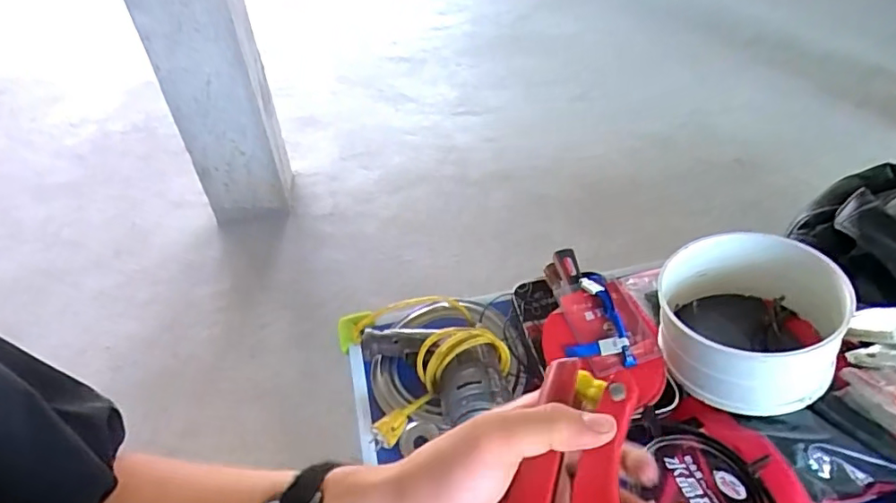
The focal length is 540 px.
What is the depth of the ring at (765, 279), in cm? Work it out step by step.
Edges: (660, 311), (855, 311)
True size ≈ 24.4 cm
Size in pixels = 855 − 660 = 195 px
Distance = focal length × true size / size in pixels = 540 × 24.4 / 195 = 67.6 cm
